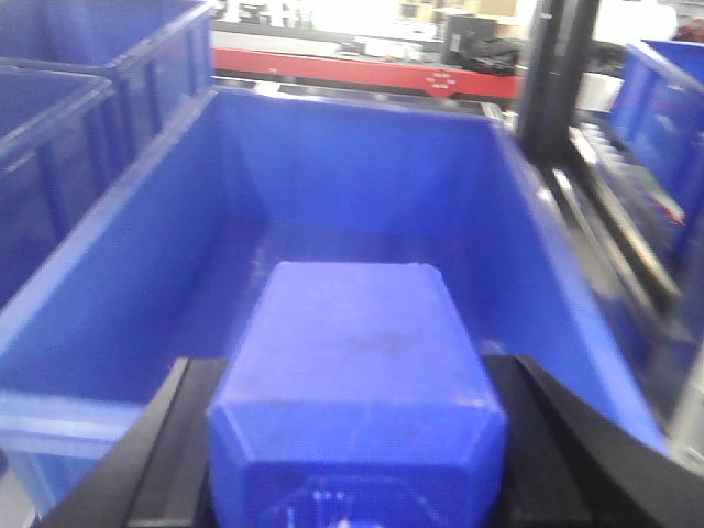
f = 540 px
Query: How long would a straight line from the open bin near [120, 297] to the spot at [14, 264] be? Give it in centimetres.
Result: 16.5 centimetres
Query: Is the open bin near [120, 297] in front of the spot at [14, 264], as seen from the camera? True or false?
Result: true
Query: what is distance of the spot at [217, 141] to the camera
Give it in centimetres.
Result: 64.9 centimetres
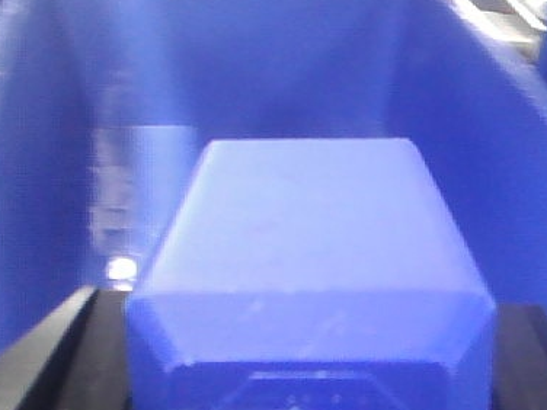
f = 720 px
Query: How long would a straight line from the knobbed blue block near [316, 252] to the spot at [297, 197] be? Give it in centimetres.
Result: 1.6 centimetres
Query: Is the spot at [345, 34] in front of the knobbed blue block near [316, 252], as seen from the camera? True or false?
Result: false
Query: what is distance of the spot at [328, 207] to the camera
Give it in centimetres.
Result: 10.3 centimetres
